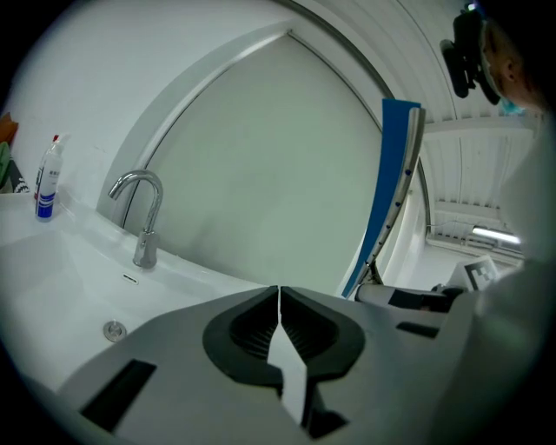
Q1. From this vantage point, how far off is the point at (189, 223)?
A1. approximately 21.6 in

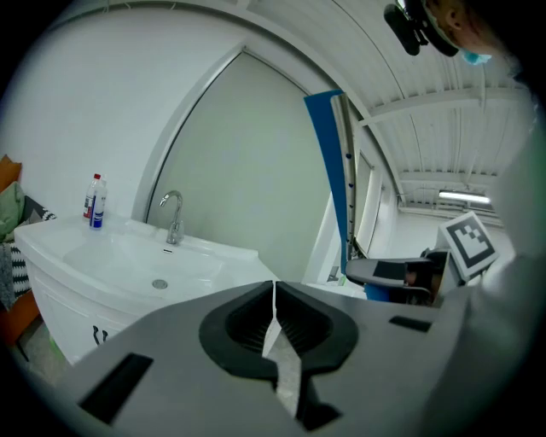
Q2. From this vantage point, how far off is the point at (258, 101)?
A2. approximately 36.3 in

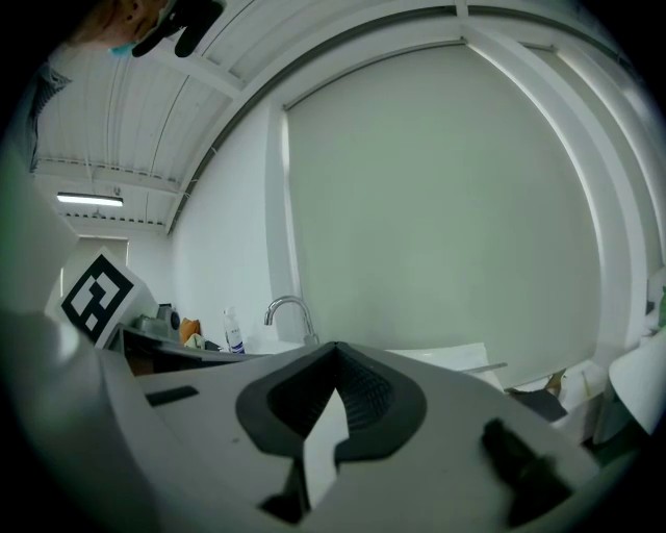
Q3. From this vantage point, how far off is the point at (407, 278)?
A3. approximately 24.0 in

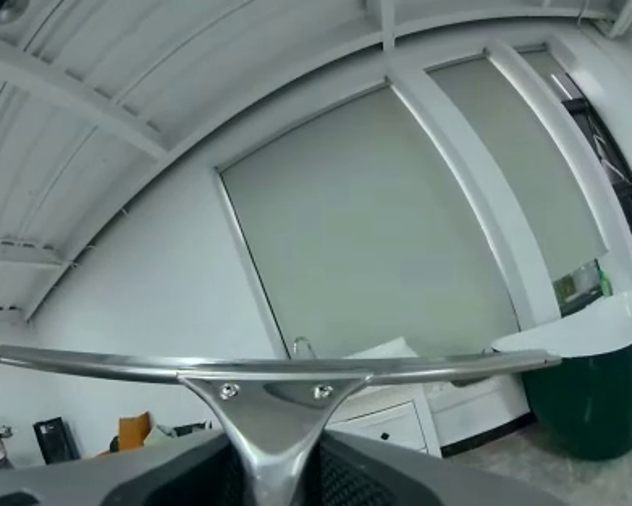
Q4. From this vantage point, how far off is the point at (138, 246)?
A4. approximately 77.8 in

